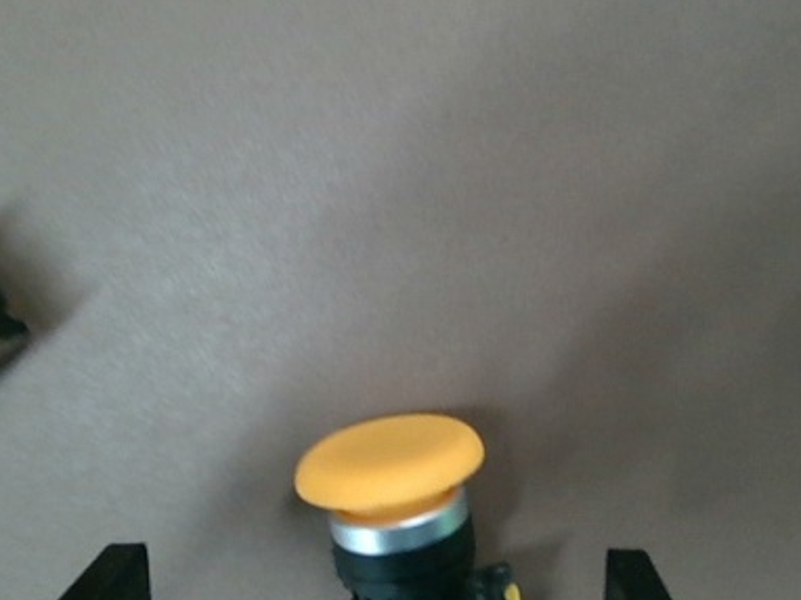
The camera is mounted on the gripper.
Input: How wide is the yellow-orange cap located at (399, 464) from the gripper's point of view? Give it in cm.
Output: 3.6 cm or so.
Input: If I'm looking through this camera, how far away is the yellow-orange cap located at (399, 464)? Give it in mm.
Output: I'd say 152 mm.
